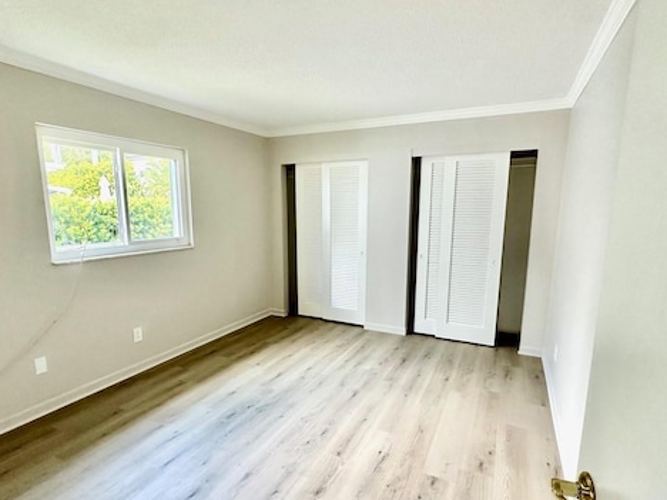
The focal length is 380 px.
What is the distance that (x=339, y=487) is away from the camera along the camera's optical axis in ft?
6.24

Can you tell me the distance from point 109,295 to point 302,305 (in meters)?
2.48

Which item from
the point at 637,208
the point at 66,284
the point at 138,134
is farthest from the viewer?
the point at 138,134

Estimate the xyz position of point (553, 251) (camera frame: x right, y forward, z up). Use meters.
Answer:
(2.01, 3.50, -0.03)

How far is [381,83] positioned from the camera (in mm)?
2880

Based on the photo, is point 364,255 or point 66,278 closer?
point 66,278

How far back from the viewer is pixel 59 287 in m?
2.61

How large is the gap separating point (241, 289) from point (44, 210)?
7.37 feet

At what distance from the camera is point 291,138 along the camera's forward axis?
4655mm

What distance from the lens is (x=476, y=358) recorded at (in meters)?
3.63

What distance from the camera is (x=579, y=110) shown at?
288 cm

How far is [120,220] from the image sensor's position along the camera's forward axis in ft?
9.99

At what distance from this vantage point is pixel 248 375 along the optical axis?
126 inches

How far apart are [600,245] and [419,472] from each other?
4.89 feet

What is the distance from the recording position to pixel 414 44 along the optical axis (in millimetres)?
2217

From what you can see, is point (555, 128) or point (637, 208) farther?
point (555, 128)

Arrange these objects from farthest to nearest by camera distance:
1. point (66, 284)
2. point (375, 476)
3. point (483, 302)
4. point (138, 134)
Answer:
point (483, 302), point (138, 134), point (66, 284), point (375, 476)

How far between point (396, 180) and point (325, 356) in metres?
2.00

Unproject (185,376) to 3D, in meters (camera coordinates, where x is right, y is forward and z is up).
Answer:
(-1.28, 3.16, -1.11)

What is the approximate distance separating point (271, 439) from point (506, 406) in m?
1.73

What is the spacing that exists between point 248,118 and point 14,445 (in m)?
3.37

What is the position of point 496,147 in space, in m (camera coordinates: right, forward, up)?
(1.54, 3.67, 0.95)

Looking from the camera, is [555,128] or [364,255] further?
[364,255]
